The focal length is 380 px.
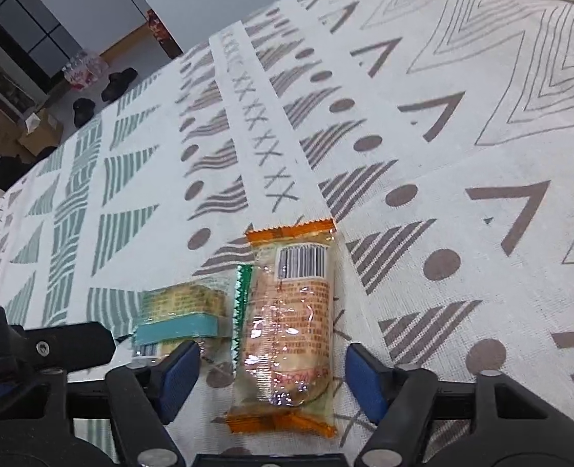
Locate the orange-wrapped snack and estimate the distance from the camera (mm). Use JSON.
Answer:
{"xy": [290, 324], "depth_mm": 162}

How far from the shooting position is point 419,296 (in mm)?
160

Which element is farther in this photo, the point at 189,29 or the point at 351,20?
the point at 189,29

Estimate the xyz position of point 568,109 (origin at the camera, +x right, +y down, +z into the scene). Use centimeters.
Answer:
(15.3, -7.0, 15.8)

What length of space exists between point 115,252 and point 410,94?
24.5 cm

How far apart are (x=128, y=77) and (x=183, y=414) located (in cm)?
197.7

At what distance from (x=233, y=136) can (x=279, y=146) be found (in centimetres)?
4.9

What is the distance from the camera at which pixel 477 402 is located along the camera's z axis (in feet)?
0.233

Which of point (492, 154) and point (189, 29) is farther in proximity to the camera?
point (189, 29)

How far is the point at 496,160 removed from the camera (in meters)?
0.177

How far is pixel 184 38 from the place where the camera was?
4.131ft

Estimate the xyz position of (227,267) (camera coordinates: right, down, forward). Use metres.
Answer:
(-0.034, 0.020, 0.221)

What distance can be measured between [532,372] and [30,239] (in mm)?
485

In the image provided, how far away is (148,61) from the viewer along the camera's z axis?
183.8 cm

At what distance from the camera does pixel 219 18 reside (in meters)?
1.232

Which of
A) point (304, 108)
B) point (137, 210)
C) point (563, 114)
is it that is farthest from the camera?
point (137, 210)

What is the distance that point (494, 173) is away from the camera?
17.5cm

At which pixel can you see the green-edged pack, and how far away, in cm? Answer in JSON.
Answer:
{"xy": [183, 316], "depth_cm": 19.2}

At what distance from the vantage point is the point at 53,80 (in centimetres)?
267.2
